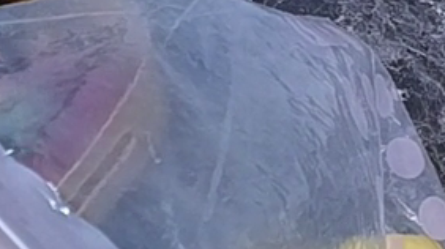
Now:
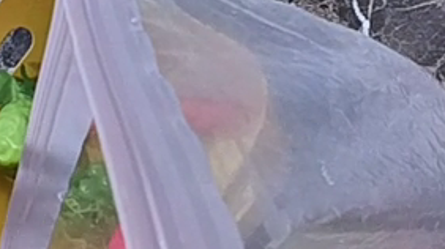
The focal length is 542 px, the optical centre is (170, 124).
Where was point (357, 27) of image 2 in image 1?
out of view
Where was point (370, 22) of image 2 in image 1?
out of view
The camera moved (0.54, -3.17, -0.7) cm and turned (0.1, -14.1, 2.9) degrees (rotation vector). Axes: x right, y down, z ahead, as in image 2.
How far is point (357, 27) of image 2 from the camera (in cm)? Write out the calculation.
Same point in image 1: out of view, so can't triangulate
Depth ≈ 44.1 cm
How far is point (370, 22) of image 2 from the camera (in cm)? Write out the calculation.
Same point in image 1: out of view, so can't triangulate
Depth ≈ 43.7 cm
